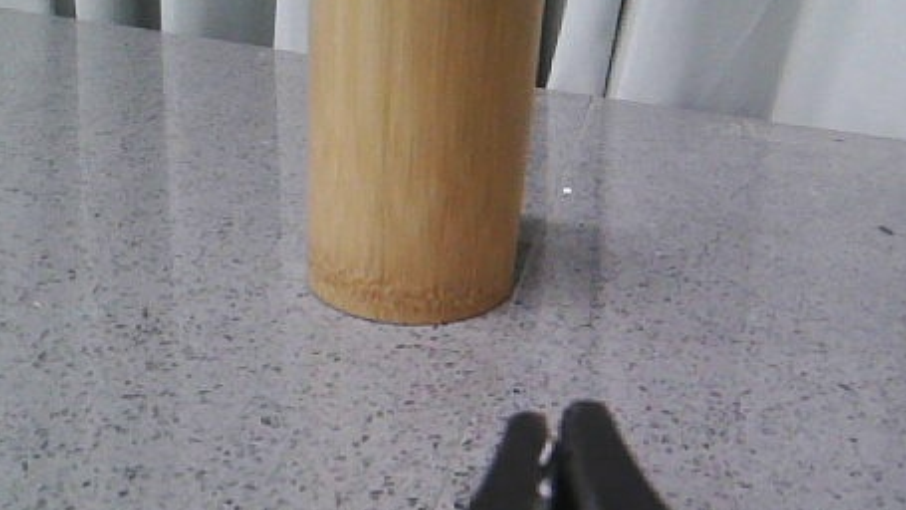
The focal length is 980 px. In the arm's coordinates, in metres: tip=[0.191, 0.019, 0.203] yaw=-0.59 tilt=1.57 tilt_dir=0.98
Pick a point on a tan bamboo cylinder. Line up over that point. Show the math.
Tan bamboo cylinder: at (423, 18)
Going straight down, the gripper lands: below the image
Error right in the image ≈ -0.044 m
Error up in the image ≈ 0.208 m
Image right, in the arm's axes = (cos(yaw), sin(yaw)) = (cos(-0.59), sin(-0.59)) = (0.831, -0.556)
Image up, in the arm's axes = (-sin(yaw), cos(yaw)) = (0.556, 0.831)
Move = error right × image right + error up × image up = -0.044 × (0.831, -0.556) + 0.208 × (0.556, 0.831) = (0.079, 0.197) m
New position = tip + move = (0.191, 0.019) + (0.079, 0.197) = (0.270, 0.216) m
Distance to move = √(0.079² + 0.197²) = 0.212 m
Already lined up (within 0.02 m)? 0.212 ≥ 0.02, so no
